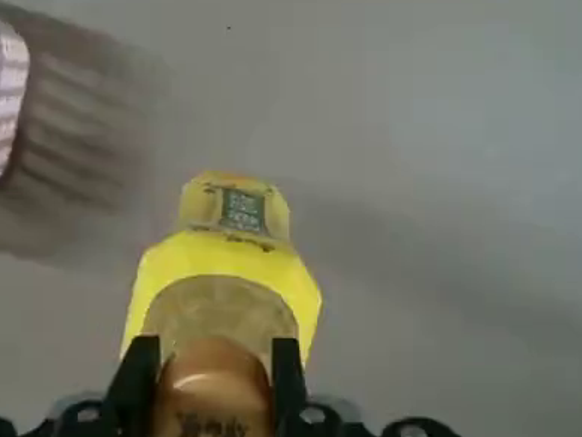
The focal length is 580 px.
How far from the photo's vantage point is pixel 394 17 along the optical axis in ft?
1.721

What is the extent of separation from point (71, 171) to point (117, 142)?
50 mm

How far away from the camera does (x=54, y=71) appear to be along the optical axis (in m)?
0.492

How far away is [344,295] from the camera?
1.888 feet

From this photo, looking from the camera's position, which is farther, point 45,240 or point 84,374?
point 84,374

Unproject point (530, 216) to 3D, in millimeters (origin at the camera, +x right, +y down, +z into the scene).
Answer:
(233, -3, 584)

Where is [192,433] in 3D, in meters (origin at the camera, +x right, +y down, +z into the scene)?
(-0.023, 0.050, 0.138)

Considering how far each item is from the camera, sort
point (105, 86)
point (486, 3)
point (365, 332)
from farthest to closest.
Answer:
1. point (365, 332)
2. point (486, 3)
3. point (105, 86)

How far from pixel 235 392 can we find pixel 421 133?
0.452 m

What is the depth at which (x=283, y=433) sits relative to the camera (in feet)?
0.355

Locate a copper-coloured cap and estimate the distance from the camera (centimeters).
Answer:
(213,401), 13.7 centimeters

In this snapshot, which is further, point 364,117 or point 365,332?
point 365,332

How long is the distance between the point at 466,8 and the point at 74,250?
0.425 metres

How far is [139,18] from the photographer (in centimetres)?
49.3

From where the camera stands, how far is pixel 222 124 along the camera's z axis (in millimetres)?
523

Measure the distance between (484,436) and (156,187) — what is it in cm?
42.2

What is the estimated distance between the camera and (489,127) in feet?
1.836

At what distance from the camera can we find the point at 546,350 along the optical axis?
61.9 centimetres
